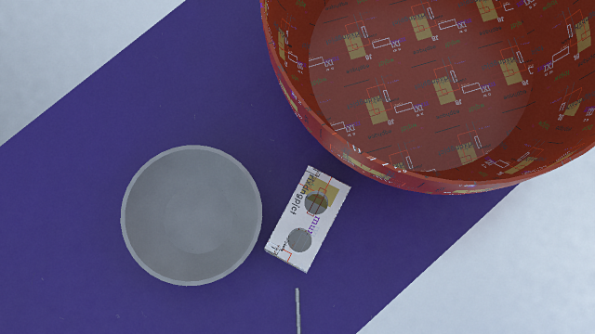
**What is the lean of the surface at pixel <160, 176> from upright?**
approximately 33°

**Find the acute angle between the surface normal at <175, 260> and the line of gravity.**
approximately 45°

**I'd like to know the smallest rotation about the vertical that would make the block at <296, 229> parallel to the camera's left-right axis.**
approximately 62°

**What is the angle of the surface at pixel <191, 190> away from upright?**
approximately 89°

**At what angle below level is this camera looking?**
approximately 79°

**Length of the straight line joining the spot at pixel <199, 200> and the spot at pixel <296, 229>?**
approximately 8 cm

